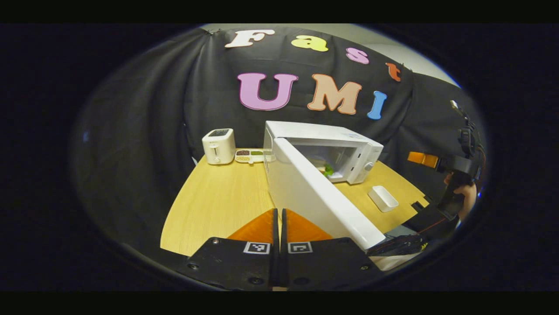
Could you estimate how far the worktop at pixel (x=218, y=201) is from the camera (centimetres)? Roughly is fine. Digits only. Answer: 40
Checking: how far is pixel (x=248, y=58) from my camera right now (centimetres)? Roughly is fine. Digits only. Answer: 57
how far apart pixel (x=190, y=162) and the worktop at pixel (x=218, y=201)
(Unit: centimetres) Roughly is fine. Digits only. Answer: 55
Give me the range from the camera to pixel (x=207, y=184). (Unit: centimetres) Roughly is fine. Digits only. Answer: 47
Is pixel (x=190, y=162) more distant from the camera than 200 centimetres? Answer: No
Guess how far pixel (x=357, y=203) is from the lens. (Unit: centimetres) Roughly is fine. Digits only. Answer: 44
